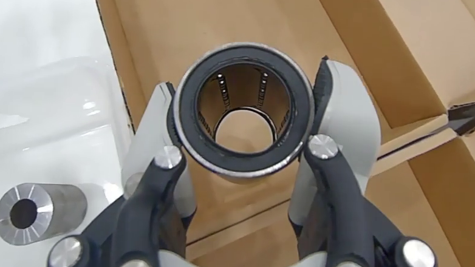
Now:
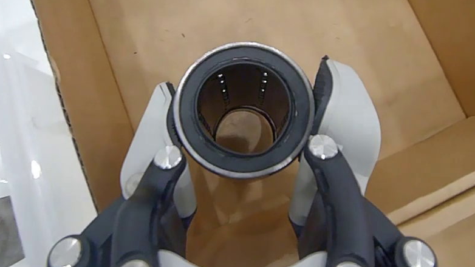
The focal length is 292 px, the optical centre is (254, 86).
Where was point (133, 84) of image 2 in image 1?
hidden
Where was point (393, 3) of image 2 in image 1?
[338, 52]
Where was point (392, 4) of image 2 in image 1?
[338, 53]
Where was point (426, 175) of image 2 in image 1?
hidden
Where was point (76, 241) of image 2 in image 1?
on the gripper
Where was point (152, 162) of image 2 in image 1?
on the gripper
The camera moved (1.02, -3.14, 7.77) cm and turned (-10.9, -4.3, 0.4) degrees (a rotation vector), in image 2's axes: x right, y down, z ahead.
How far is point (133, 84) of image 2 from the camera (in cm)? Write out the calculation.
Same point in image 1: hidden, so can't triangulate
Depth ≈ 18.4 cm
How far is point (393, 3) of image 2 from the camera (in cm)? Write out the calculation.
Same point in image 1: (338, 52)
Lens distortion: too large to triangulate
Depth ≈ 19.4 cm
